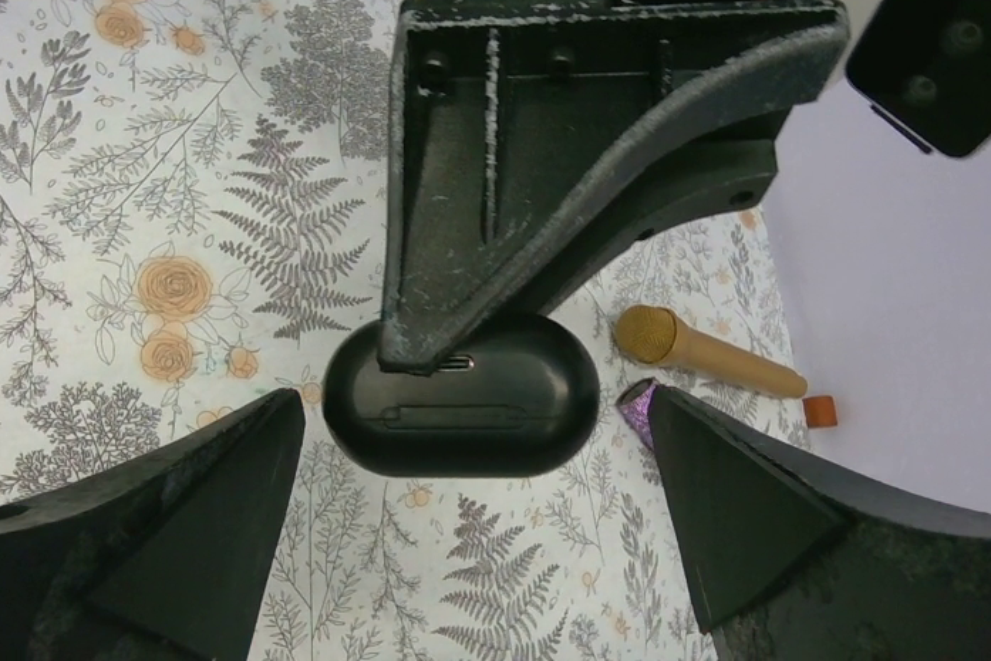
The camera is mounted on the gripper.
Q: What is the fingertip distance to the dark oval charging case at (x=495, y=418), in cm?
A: 1.3
